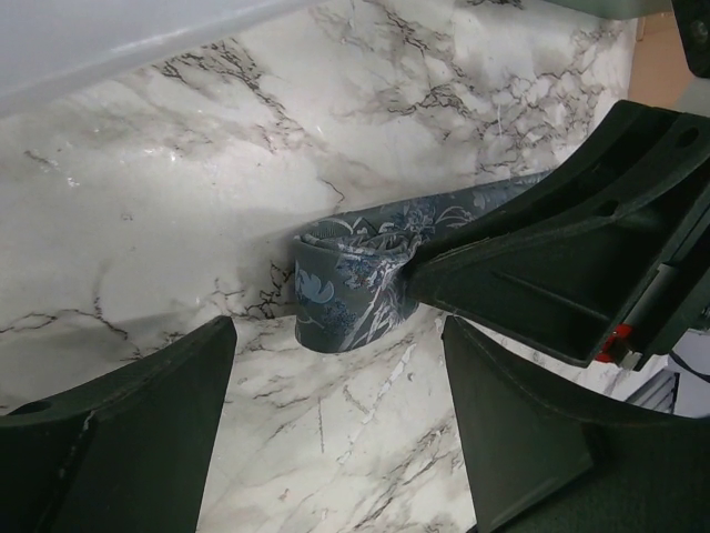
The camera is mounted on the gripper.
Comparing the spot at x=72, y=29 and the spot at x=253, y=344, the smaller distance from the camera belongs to the spot at x=72, y=29.
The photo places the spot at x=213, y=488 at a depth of 18.0 centimetres.
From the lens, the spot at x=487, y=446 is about 10.0 centimetres away.
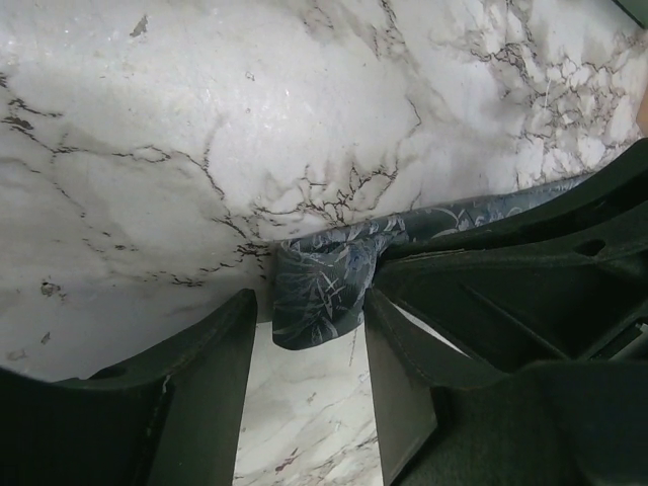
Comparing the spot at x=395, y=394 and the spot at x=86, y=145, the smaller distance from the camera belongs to the spot at x=395, y=394.
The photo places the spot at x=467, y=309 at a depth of 16.0 centimetres.
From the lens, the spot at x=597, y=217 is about 15.5 centimetres away.
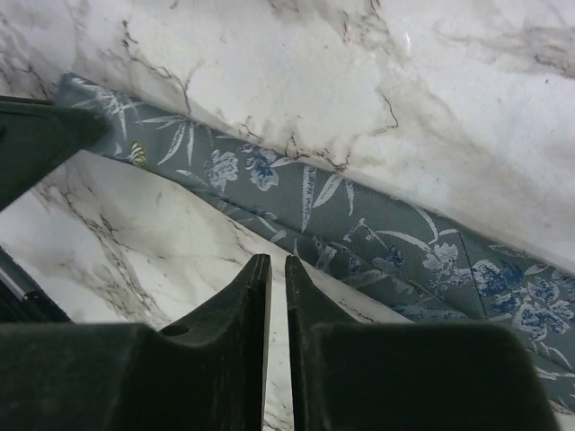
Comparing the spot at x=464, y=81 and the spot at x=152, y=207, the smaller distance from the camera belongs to the spot at x=464, y=81.
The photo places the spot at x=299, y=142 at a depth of 16.5 centimetres.
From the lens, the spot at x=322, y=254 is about 16.2 centimetres away.
